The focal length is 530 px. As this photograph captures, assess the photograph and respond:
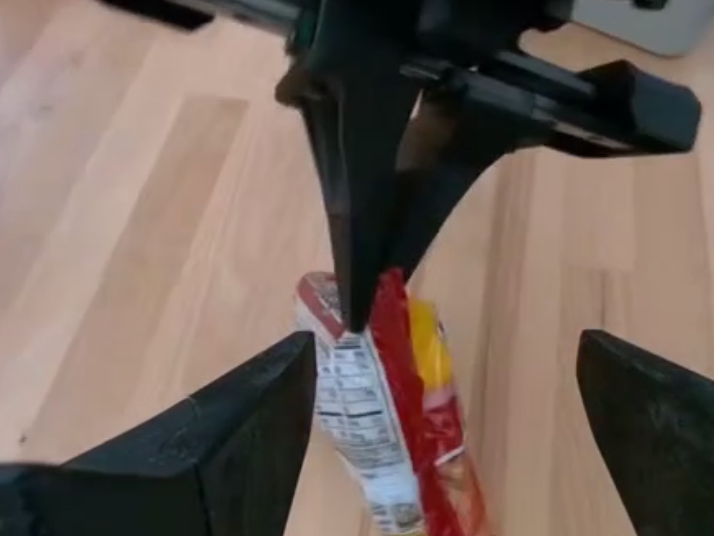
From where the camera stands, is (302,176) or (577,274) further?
(302,176)

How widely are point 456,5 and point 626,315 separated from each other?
0.24m

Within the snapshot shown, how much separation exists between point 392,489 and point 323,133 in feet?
0.36

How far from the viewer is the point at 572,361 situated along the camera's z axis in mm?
294

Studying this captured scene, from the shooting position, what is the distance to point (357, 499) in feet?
0.89

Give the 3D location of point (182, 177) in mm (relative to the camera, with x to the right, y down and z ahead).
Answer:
(-117, -61, 372)

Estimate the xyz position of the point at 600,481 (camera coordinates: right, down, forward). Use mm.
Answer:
(127, 111, 264)

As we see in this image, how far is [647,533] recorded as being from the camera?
7.9cm

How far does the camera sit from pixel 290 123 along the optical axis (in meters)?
0.39

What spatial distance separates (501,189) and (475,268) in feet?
0.21

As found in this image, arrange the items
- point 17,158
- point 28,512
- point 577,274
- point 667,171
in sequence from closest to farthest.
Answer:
1. point 28,512
2. point 577,274
3. point 667,171
4. point 17,158

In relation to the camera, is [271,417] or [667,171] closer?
[271,417]

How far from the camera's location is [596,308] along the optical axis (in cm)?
30.6

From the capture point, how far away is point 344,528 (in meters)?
0.27

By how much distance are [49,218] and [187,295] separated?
115 mm

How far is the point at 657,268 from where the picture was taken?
315mm

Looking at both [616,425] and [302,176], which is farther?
[302,176]

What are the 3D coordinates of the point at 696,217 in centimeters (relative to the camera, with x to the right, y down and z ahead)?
(22.4, -3.4, 33.0)

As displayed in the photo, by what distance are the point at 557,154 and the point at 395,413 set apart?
10.55 inches

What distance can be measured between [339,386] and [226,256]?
0.20 metres

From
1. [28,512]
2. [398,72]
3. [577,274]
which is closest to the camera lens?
[28,512]

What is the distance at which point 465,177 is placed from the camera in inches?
6.02

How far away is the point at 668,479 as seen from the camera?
0.07 metres
